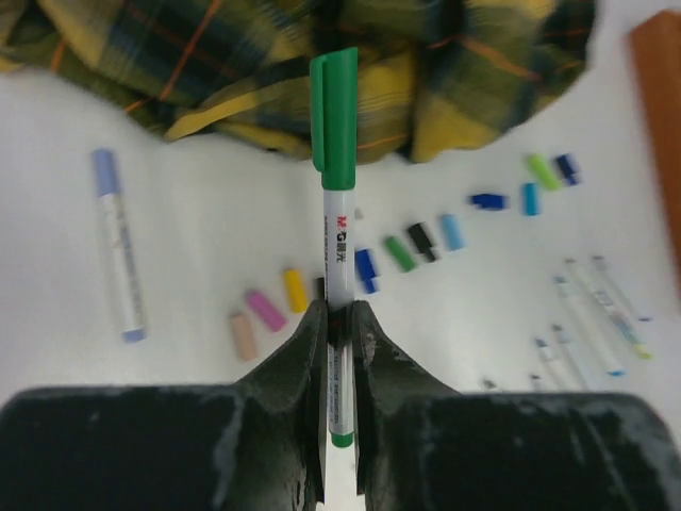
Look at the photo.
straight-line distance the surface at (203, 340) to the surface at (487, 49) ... 0.25 m.
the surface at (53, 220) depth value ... 0.25 m.
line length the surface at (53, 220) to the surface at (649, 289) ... 0.54 m.
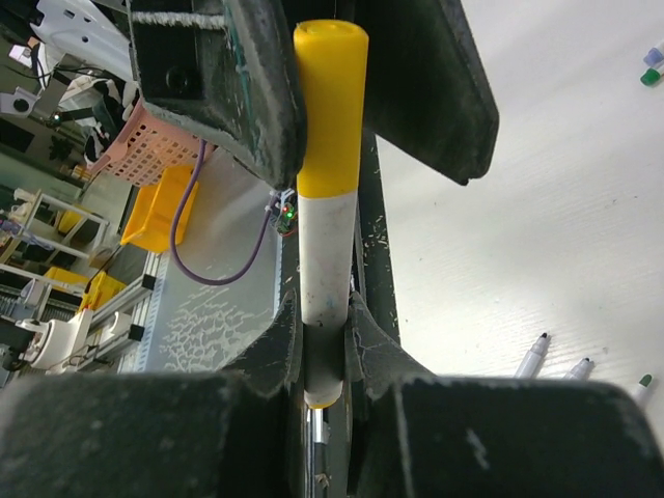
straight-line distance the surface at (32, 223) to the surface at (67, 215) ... 0.33 m.
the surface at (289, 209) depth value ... 0.55 m.
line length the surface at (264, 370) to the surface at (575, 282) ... 0.27 m.
